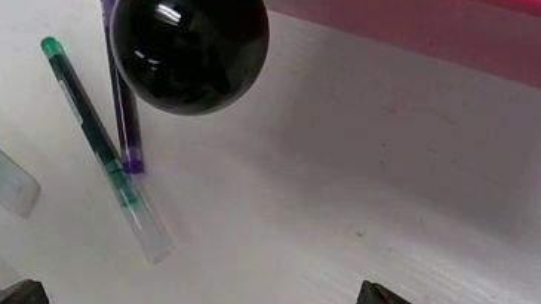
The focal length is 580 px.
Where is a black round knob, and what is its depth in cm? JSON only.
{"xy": [190, 21], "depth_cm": 10.4}
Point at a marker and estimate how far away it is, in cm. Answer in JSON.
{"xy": [134, 166], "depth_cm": 29.2}
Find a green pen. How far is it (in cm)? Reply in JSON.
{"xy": [154, 240], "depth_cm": 28.6}
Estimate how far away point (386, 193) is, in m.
0.239
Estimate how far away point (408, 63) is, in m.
0.236
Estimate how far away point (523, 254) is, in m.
0.214
